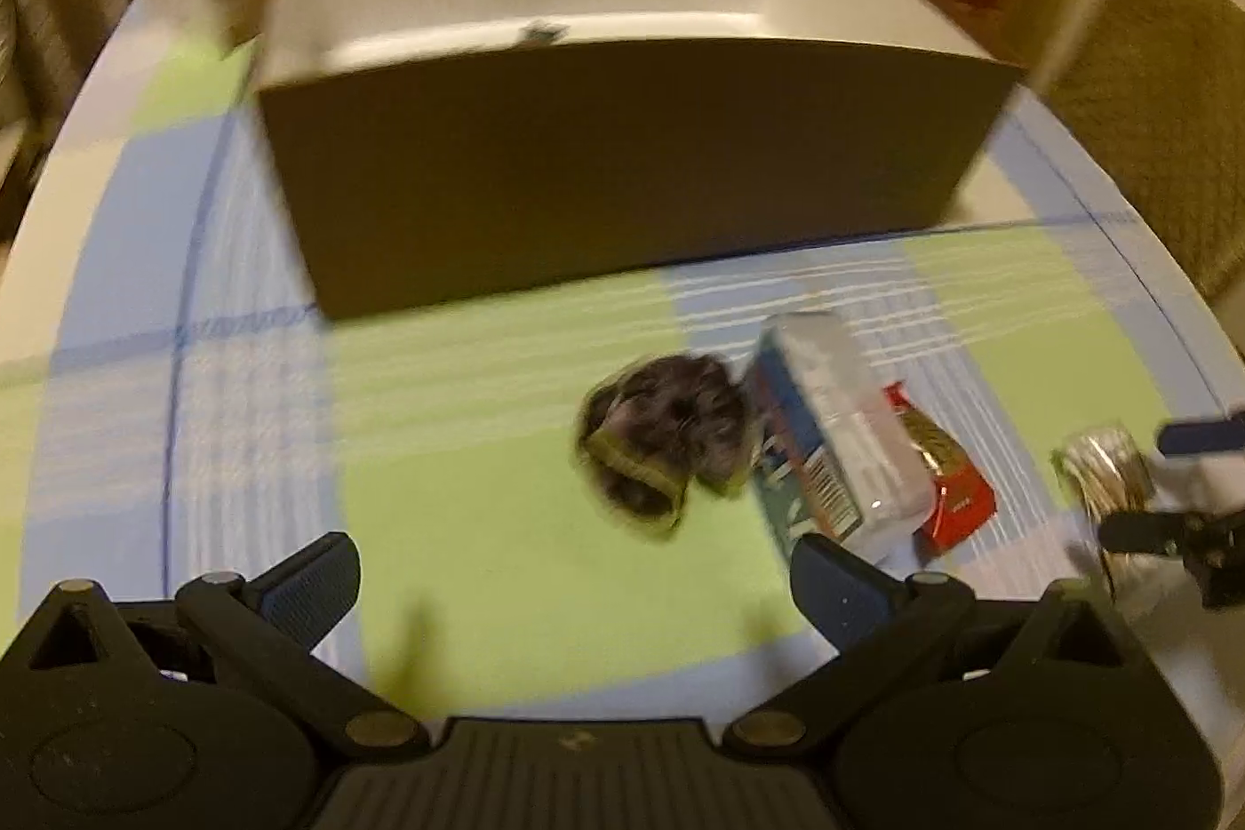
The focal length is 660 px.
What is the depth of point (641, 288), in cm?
29.3
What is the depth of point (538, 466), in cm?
24.0
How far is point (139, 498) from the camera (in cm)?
21.4
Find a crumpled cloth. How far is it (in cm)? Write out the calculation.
Position in the image: (660, 434)
Endpoints: (592, 484), (745, 393)
Span in pixels = √((745 − 592)² + (484 − 393)²) = 178 px
Real span ≈ 6.2 cm
Distance = focal length × real span ÷ span in pixels = 660 × 6.2 ÷ 178 = 23.0 cm
